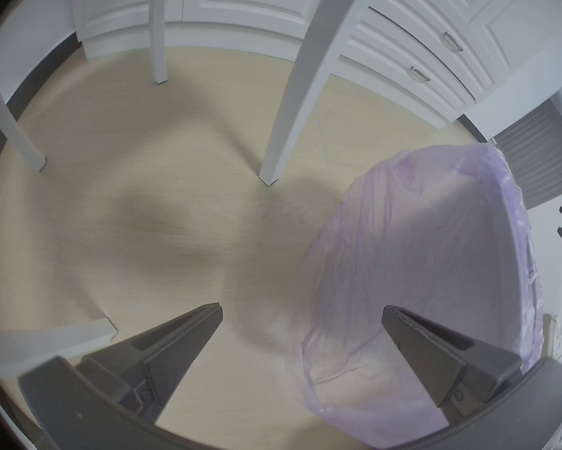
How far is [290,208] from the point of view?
289 mm

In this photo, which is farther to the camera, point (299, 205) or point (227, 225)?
point (299, 205)

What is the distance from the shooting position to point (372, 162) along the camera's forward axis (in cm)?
38.5

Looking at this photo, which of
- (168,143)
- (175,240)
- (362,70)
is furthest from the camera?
(362,70)

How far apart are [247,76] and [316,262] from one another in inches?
18.81

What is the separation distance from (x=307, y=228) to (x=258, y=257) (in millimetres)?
91

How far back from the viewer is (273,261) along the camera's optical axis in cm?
25.5

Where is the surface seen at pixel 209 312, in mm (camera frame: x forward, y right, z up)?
(86, -38, -46)

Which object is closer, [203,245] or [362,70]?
[203,245]

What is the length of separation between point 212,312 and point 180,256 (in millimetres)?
167

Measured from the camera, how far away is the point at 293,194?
29.8cm

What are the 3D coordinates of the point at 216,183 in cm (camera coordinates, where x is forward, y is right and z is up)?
(26.8, -10.1, 6.3)

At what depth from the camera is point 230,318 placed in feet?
0.71

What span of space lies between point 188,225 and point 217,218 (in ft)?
0.14

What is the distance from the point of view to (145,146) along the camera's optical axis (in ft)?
0.83

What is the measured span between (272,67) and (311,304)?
2.002 ft

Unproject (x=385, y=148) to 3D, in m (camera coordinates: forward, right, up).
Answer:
(0.422, 0.288, 0.214)

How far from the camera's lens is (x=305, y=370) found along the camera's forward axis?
0.21m

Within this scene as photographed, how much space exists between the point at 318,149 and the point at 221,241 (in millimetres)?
263

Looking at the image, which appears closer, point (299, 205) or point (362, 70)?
point (299, 205)

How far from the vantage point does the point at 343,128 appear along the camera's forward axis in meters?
0.40

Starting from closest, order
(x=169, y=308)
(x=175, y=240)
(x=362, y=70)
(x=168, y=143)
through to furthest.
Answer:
(x=169, y=308), (x=175, y=240), (x=168, y=143), (x=362, y=70)

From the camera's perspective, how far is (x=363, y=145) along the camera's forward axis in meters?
0.40
